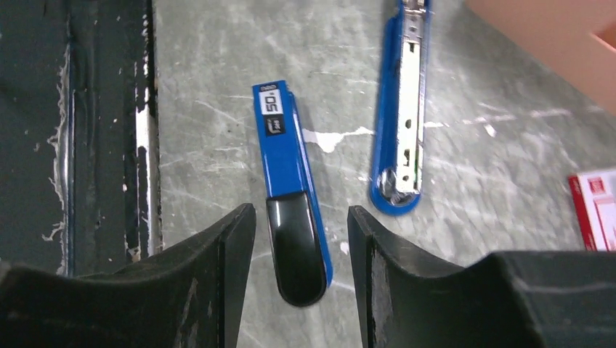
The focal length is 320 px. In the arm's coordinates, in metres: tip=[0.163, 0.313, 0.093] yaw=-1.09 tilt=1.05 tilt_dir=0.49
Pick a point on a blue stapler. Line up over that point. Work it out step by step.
Blue stapler: pixel (300, 253)
Going straight down, the gripper lands at: (304, 214)
Error right in the picture ≈ -0.002 m
Error up in the picture ≈ -0.021 m
Picture right, in the arm's axes = (cos(yaw), sin(yaw)) = (cos(-1.09), sin(-1.09)) = (0.462, -0.887)
Picture up, in the arm's axes = (-sin(yaw), cos(yaw)) = (0.887, 0.462)
Move = error right × picture right + error up × picture up = -0.002 × (0.462, -0.887) + (-0.021) × (0.887, 0.462) = (-0.020, -0.008) m
Target = tip + move = (0.163, 0.313) + (-0.020, -0.008) = (0.143, 0.305) m
Length of the move = √((-0.020)² + (-0.008)²) = 0.022 m
Already lined up (within 0.02 m)? 0.022 ≥ 0.02, so no
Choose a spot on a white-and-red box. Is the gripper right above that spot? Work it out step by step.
White-and-red box: pixel (593, 184)
Going straight down, the gripper lands at: (304, 214)
Error right in the picture ≈ 0.203 m
Error up in the picture ≈ 0.023 m
Picture right, in the arm's axes = (cos(yaw), sin(yaw)) = (cos(-1.09), sin(-1.09)) = (0.462, -0.887)
Picture up, in the arm's axes = (-sin(yaw), cos(yaw)) = (0.887, 0.462)
Move = error right × picture right + error up × picture up = 0.203 × (0.462, -0.887) + 0.023 × (0.887, 0.462) = (0.114, -0.169) m
Target = tip + move = (0.163, 0.313) + (0.114, -0.169) = (0.277, 0.144) m
Length of the move = √(0.114² + (-0.169)²) = 0.204 m
Lined up (within 0.02 m)? 0.204 ≥ 0.02, so no
